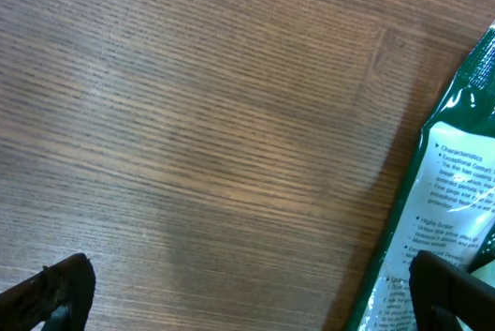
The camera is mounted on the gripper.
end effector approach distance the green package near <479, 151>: 57mm.
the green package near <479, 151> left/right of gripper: Right.
